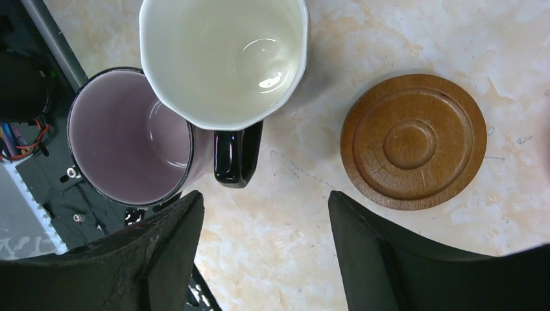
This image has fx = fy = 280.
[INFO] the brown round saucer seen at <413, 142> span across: 10.9 centimeters
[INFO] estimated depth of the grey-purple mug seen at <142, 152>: 24.0 centimeters
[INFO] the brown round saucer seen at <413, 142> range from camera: 22.5 centimeters
